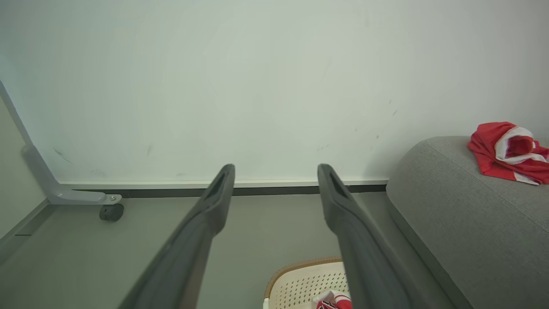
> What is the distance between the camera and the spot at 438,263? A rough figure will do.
51cm
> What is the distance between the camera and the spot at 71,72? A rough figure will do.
48cm
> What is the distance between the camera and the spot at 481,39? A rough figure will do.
58cm
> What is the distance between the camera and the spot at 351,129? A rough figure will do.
69cm
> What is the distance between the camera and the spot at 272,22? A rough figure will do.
50cm
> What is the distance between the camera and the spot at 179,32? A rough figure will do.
48cm
